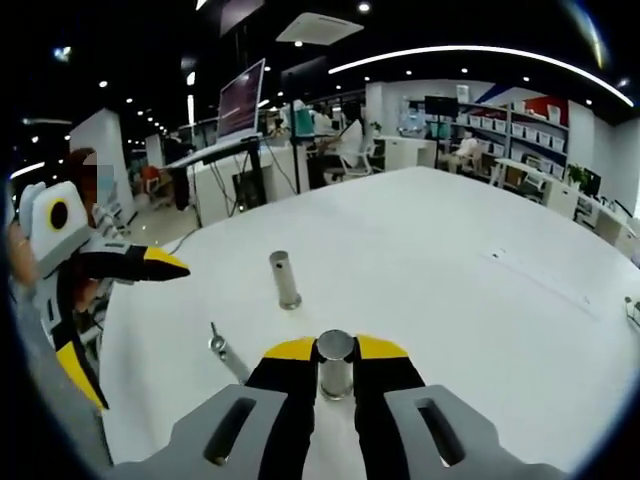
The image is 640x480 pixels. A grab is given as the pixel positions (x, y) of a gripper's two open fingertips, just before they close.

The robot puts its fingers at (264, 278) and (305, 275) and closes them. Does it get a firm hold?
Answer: Yes

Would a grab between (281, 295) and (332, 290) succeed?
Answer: No

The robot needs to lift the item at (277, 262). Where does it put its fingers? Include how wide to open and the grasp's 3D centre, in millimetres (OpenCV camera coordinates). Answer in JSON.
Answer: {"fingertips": [[272, 298], [296, 264]], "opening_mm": 55, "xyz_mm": [-46, 38, 212]}

